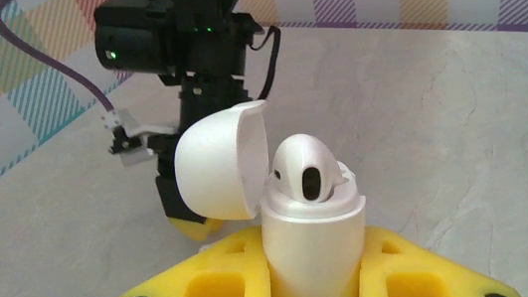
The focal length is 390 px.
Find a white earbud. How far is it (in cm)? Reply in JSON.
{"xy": [308, 172], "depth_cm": 7.0}
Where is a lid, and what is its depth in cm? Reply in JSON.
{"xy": [222, 159], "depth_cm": 6.7}
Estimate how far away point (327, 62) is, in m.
0.651
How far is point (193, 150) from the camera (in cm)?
6.9
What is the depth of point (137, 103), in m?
0.633
